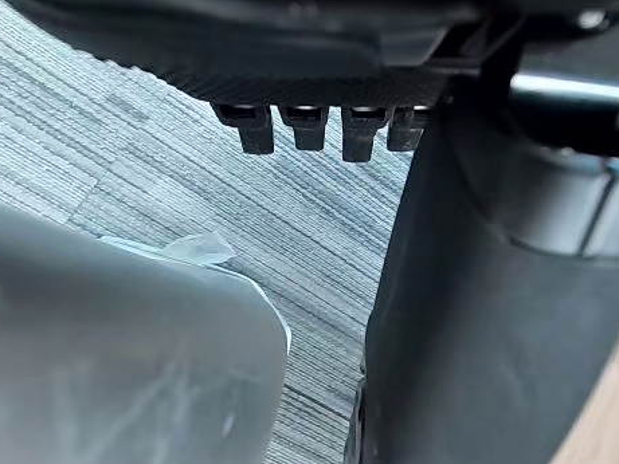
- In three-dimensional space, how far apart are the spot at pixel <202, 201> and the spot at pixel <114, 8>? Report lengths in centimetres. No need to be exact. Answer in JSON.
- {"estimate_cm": 49}
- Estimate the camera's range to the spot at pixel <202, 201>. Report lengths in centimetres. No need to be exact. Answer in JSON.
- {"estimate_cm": 52}
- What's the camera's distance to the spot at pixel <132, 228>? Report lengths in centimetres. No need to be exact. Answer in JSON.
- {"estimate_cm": 50}
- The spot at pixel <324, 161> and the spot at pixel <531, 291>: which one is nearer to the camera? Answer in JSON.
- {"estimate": "spot at pixel <531, 291>"}
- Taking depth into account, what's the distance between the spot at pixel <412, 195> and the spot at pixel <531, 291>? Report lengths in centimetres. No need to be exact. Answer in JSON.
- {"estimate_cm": 2}
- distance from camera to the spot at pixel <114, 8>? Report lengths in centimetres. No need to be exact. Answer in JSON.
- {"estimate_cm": 5}
